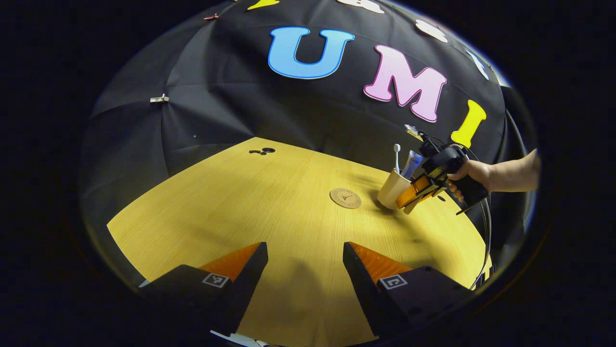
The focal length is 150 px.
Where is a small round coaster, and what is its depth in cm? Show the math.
Position in the image: (345, 198)
Opposite edges: (330, 191), (360, 204)
Apparent span = sqrt((360 - 330)**2 + (204 - 191)**2) = 33 px
True span ~ 9.0 cm
Depth = focal length * true span / apparent span = 150 * 9.0 / 33 = 40.9 cm
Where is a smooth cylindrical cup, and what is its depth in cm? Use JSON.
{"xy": [396, 184], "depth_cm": 34.8}
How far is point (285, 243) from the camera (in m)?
0.231
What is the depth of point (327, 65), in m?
0.425
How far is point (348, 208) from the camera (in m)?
0.362
